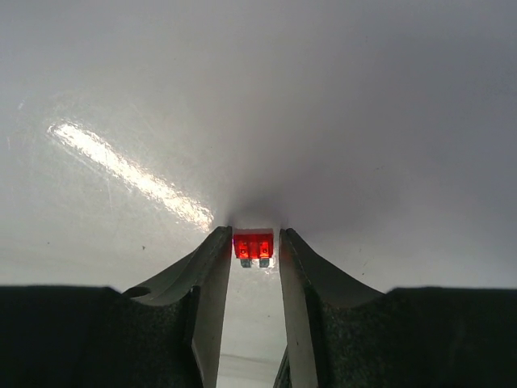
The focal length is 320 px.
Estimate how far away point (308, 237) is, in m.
0.153
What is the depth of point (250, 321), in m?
0.176
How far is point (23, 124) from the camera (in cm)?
13.7
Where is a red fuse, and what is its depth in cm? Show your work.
Location: (252, 242)
Opposite edges: (234, 248), (273, 248)
Size in the image = 273 - 234 = 39 px
Real size ≈ 1.8 cm
Distance = focal length × real size / size in the image = 320 × 1.8 / 39 = 14.8 cm
